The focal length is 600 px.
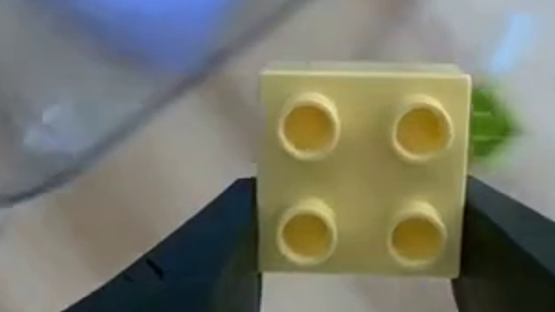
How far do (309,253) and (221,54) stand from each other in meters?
0.196

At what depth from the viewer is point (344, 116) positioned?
88 mm

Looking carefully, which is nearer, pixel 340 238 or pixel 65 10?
pixel 340 238

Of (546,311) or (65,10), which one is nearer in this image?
(546,311)

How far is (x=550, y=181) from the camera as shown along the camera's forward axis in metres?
0.306

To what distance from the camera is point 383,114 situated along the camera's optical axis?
3.43 inches

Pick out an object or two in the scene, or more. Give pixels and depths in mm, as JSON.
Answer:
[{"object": "pale yellow four-stud block", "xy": [364, 169], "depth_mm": 89}]

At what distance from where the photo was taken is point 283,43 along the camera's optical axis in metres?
0.281

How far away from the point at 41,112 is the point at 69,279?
0.232ft

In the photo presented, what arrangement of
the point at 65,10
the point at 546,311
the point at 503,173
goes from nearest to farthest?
the point at 546,311, the point at 65,10, the point at 503,173

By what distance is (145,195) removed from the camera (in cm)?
26.7

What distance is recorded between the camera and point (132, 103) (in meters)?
0.267

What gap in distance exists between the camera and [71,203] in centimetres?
26.1

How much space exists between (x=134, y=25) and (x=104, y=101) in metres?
0.084

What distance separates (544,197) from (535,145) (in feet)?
0.088

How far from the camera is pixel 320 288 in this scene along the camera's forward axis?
0.923 feet

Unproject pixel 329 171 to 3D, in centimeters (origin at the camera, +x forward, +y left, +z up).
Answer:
(8.9, -0.8, -0.2)

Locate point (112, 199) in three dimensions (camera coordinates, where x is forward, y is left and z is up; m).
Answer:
(0.264, 0.070, -0.018)
